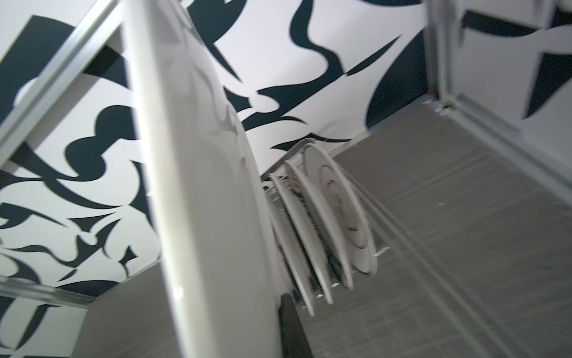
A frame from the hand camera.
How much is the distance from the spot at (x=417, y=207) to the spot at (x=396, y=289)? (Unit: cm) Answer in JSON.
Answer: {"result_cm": 12}
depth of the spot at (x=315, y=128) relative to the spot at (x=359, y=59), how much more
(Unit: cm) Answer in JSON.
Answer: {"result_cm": 8}
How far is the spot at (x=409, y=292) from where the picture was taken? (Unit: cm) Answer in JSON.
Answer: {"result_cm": 31}
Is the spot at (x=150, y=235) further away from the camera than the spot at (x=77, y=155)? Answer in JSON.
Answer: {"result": true}
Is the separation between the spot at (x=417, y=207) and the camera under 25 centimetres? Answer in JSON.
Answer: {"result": false}
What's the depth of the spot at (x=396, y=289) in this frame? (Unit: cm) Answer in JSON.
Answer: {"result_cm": 32}
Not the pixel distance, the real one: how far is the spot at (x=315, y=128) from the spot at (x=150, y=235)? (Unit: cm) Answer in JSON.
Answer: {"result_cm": 52}
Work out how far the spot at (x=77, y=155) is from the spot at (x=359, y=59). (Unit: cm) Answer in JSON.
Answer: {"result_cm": 57}
